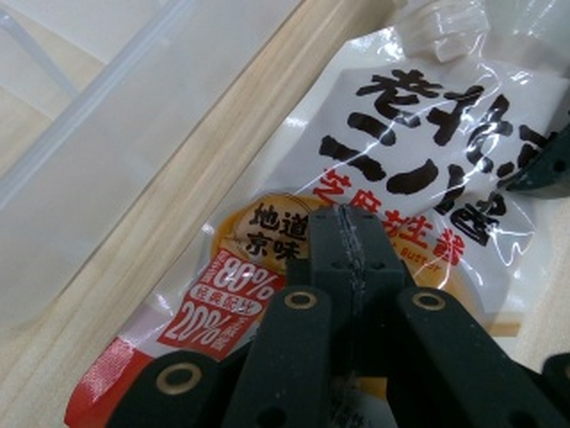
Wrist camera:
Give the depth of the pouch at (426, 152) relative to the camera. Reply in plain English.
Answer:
The camera is 97 mm from the pouch at (426, 152).
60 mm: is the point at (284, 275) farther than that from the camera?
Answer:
yes
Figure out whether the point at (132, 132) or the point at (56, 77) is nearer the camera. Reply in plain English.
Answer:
Closer: the point at (132, 132)
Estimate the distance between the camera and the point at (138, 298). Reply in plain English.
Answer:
I'd say 112 mm.
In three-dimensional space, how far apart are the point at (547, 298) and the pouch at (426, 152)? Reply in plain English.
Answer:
Straight line: 59 mm.
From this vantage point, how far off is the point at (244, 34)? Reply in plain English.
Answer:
Maybe 118 mm.
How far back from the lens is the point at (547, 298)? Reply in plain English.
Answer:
Around 108 mm.
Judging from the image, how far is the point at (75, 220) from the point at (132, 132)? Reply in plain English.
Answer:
Roughly 24 mm.
